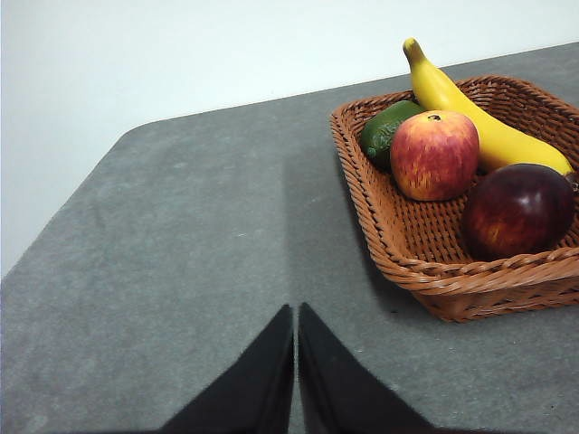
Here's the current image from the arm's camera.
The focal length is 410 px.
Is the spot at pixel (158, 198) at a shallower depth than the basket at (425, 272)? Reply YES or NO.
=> NO
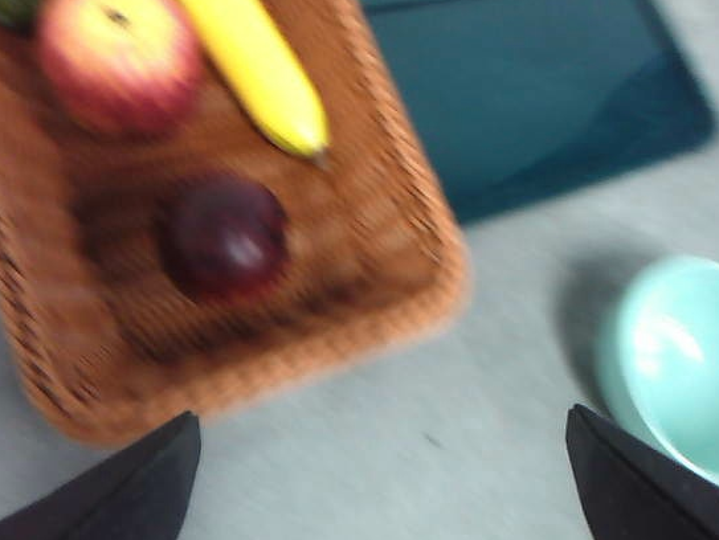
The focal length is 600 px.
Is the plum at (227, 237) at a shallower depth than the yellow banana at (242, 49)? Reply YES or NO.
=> YES
